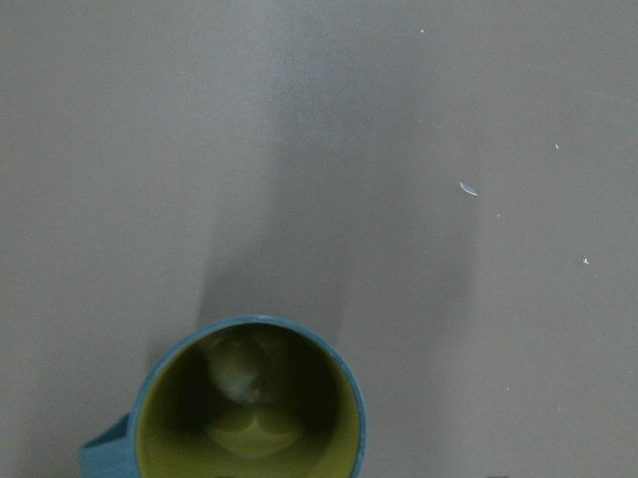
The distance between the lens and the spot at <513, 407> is 27.5 centimeters.
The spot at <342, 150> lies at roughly 28.7 centimeters from the camera.
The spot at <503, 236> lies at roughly 29.1 centimeters from the camera.
